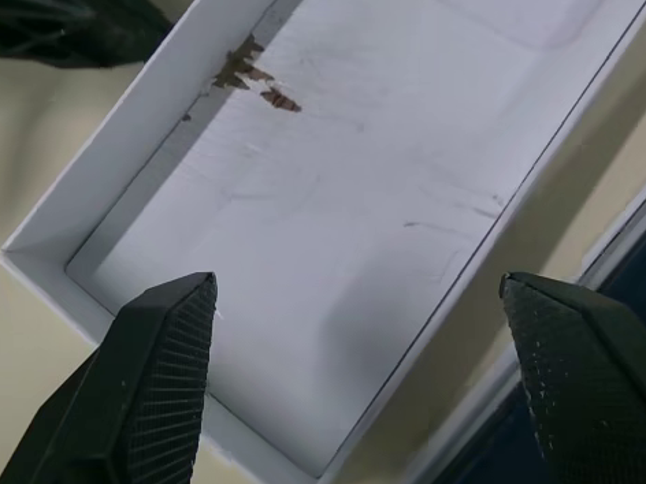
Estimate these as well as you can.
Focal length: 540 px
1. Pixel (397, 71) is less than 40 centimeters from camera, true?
Yes.
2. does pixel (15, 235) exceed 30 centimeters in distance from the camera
No.
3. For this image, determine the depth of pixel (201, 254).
Roughly 16.6 centimeters.
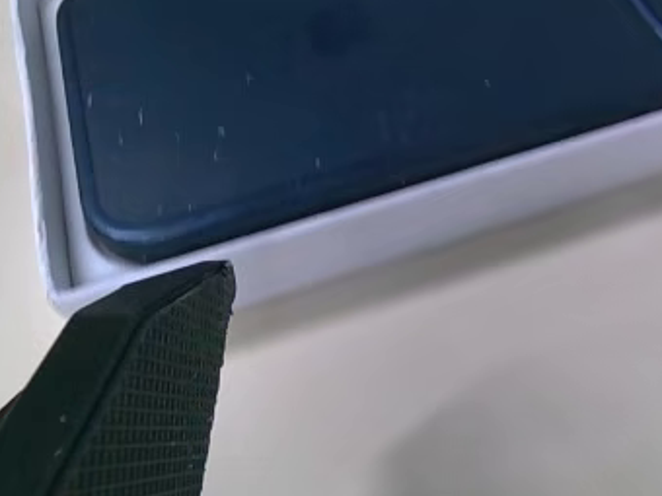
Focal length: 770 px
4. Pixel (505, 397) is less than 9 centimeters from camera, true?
No.
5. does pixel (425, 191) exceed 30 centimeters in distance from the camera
No.
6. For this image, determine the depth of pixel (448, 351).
Roughly 14.8 centimeters.
